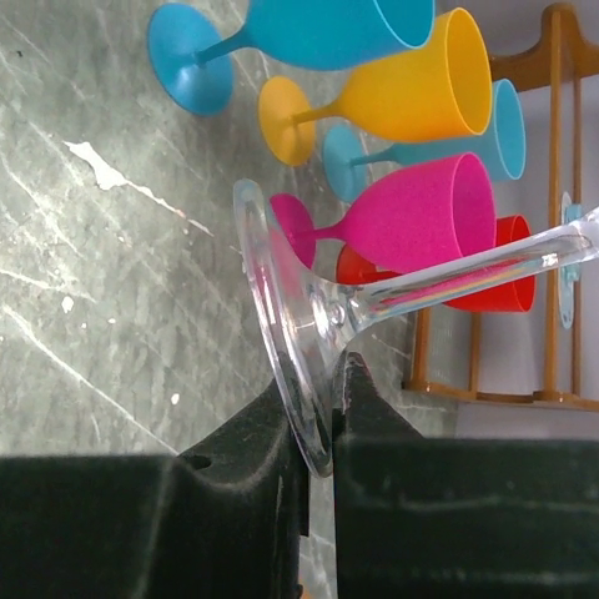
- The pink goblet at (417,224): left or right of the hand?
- Right
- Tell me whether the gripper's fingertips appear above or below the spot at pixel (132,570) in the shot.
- Above
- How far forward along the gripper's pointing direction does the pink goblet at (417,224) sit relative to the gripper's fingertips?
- 179 mm
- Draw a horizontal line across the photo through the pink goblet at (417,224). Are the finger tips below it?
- Yes
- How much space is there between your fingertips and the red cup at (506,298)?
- 325 mm
